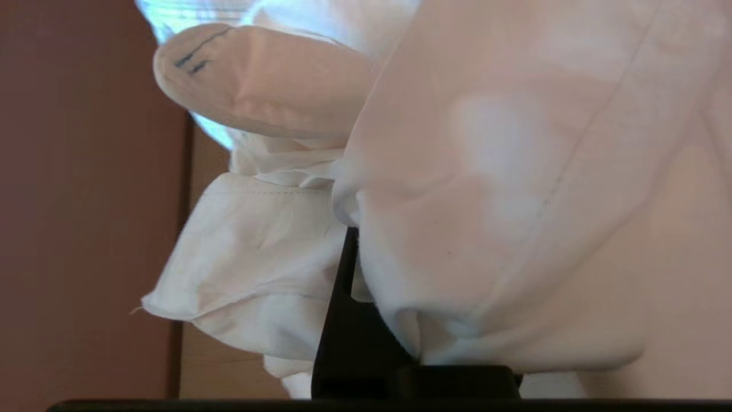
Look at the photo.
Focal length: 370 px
<question>What distance is the spot at pixel (x=123, y=199) from the camera at? Measure in cm.</question>
<answer>About 108.9 cm.</answer>
<question>What distance is the spot at pixel (x=34, y=119) from the camera at? Measure in cm.</question>
<answer>About 91.3 cm.</answer>
<question>What distance is the spot at pixel (x=68, y=206) from the camera at? Measure in cm.</question>
<answer>About 93.9 cm.</answer>
<question>What distance is the spot at pixel (x=136, y=340) from the camera at? Measure in cm.</question>
<answer>About 101.9 cm.</answer>
<question>What distance is the spot at pixel (x=22, y=115) from the camera at? Measure in cm.</question>
<answer>About 89.1 cm.</answer>
<question>What distance is the spot at pixel (x=64, y=157) from the camera at? Measure in cm.</question>
<answer>About 96.0 cm.</answer>
<question>What's the camera depth reading for the spot at pixel (x=53, y=234)? Measure in cm.</question>
<answer>I'd estimate 89.1 cm.</answer>
<question>How far apart, point to point, are the spot at pixel (x=53, y=234) and the spot at pixel (x=64, y=157)? Measure in cm.</question>
<answer>21.1 cm</answer>
